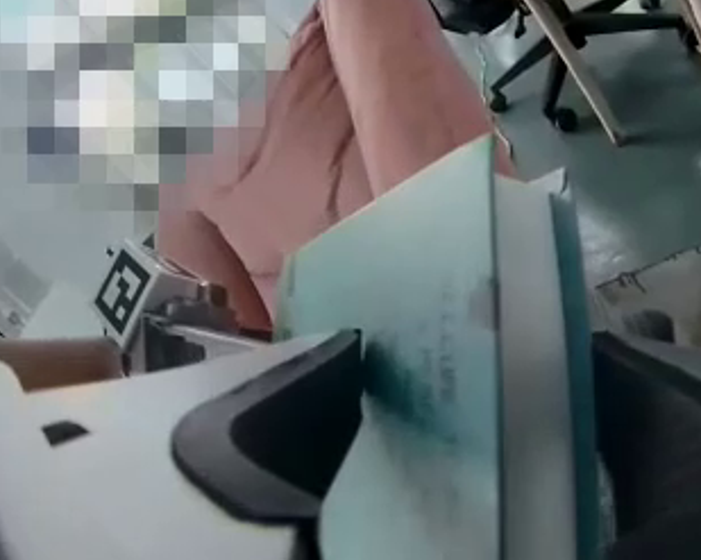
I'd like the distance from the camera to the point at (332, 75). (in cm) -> 31.9 cm
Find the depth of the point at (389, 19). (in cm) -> 16.8 cm
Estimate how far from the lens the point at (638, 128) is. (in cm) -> 46.8 cm
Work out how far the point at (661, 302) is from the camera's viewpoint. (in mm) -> 364 mm
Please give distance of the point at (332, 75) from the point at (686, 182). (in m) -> 0.561 m
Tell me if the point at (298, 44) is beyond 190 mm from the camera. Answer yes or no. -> yes
